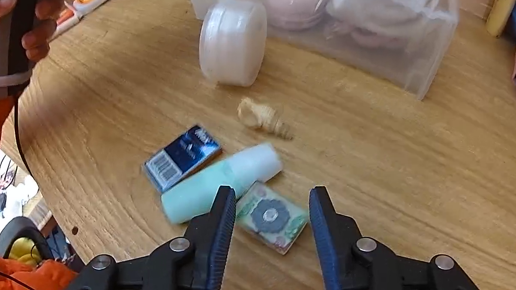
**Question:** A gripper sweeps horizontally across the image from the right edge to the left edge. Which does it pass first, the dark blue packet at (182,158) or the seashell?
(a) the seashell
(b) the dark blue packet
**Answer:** a

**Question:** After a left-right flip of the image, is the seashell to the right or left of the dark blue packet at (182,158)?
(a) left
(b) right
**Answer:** a

